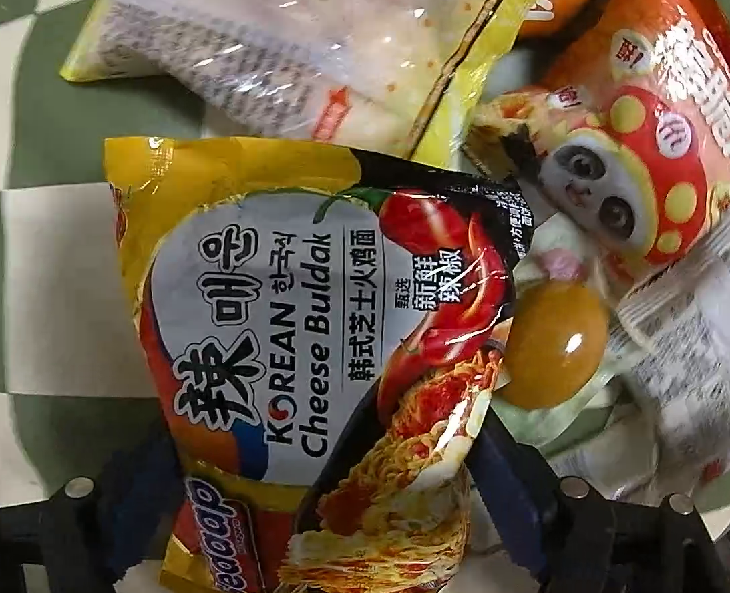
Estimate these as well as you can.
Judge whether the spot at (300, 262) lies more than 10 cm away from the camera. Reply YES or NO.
NO
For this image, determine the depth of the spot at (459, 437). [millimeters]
94 mm
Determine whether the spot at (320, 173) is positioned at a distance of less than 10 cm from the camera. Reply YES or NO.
YES
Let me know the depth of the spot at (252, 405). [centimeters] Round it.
9 cm
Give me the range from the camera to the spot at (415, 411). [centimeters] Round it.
9 cm
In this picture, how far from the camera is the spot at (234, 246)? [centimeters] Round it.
8 cm
